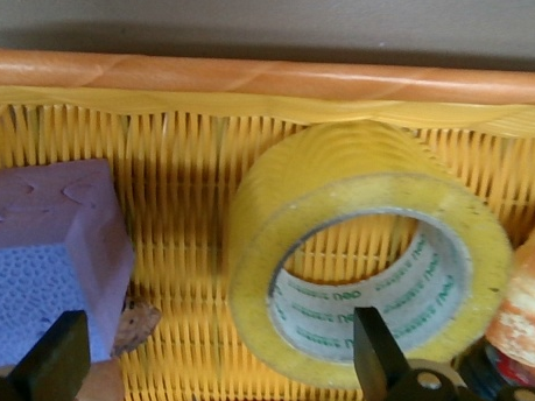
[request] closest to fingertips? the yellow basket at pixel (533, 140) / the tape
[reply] My pick is the tape.
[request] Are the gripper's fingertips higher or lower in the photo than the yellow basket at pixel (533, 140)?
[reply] In the photo, the gripper's fingertips appear lower than the yellow basket at pixel (533, 140).
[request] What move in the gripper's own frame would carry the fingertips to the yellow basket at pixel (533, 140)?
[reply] It's 140 mm right, 59 mm up and 47 mm forward in the gripper's frame.
